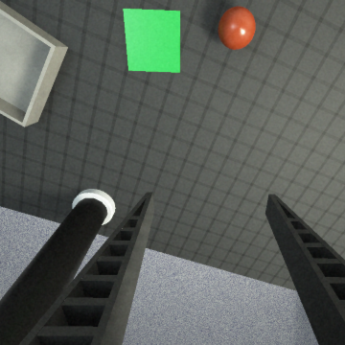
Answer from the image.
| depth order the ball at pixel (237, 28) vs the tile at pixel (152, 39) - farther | tile |
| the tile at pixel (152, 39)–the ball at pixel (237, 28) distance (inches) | 5.6 |
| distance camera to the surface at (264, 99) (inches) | 16.3 |
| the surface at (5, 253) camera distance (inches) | 68.6 |
